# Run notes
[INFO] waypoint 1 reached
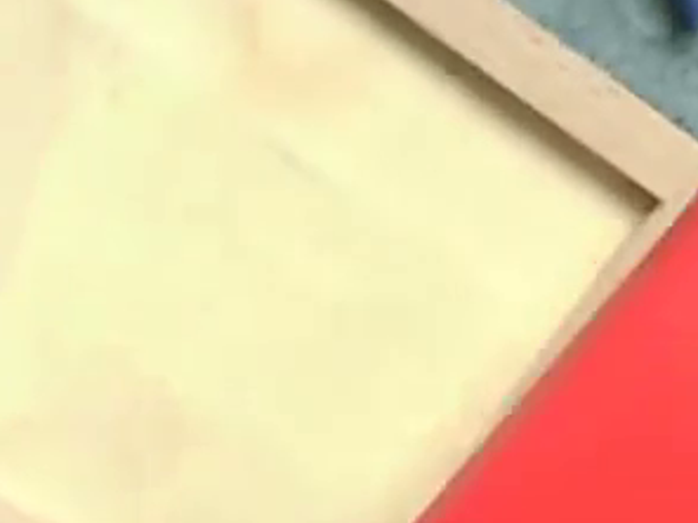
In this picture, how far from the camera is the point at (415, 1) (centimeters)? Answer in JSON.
{"result_cm": 15.0}
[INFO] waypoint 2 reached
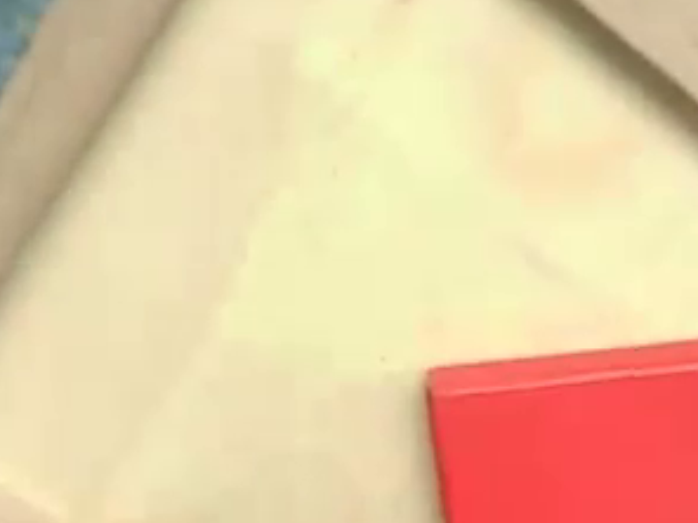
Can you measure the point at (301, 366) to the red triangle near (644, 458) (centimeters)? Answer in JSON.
{"result_cm": 4.7}
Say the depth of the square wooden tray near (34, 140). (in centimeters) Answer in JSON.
{"result_cm": 13.0}
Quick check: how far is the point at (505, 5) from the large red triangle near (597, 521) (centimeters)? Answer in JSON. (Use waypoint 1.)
{"result_cm": 7.3}
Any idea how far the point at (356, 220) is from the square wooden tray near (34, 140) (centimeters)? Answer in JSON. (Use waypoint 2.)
{"result_cm": 3.9}
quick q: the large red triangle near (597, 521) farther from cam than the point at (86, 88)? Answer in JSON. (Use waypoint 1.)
{"result": false}
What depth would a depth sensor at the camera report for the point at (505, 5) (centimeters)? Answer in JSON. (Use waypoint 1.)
{"result_cm": 14.9}
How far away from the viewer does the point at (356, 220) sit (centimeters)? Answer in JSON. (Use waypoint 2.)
{"result_cm": 13.7}
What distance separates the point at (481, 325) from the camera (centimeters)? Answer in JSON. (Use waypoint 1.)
{"result_cm": 16.3}
